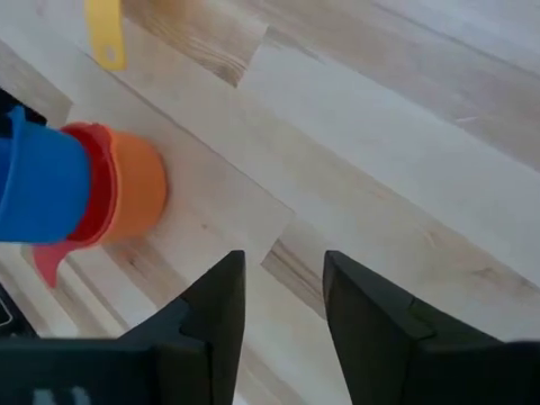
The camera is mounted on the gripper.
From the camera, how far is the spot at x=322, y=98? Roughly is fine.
9 in
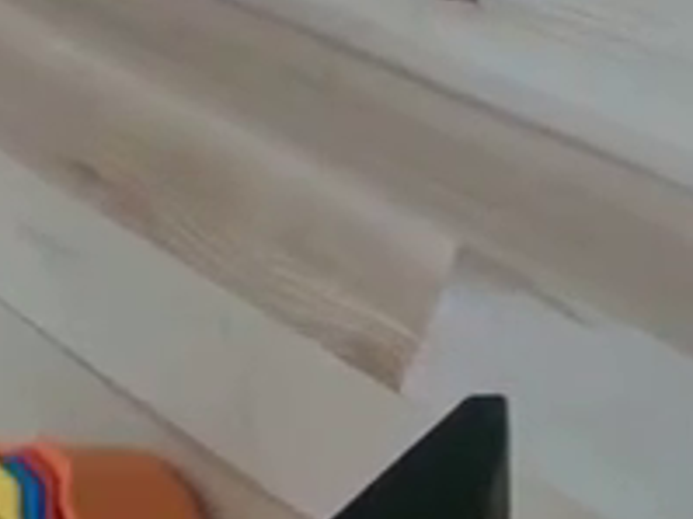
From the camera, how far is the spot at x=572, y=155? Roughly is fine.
11 in
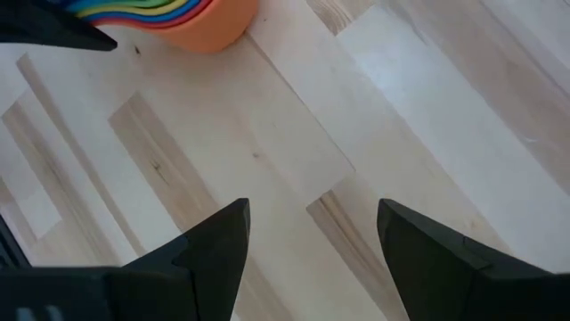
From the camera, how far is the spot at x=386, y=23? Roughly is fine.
7 in
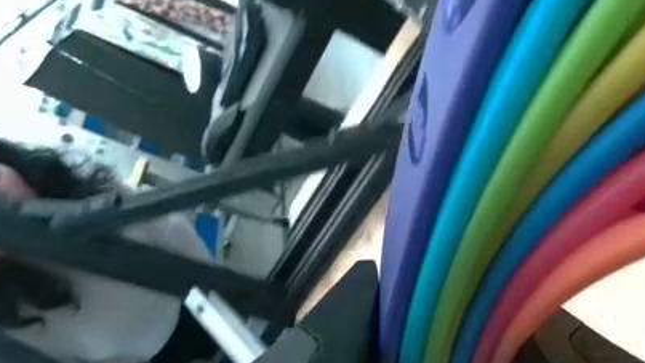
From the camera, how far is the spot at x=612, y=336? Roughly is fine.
8 in
